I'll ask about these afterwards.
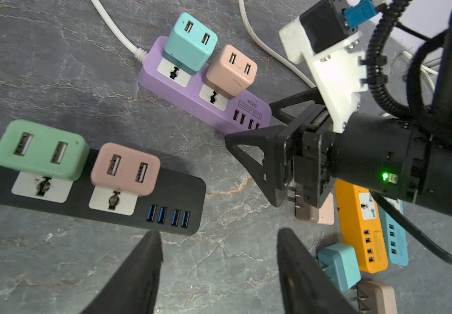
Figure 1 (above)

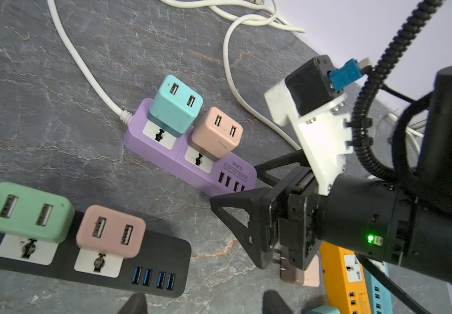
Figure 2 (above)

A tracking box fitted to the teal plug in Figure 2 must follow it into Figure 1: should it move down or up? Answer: Up.
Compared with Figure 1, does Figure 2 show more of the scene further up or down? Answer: Up.
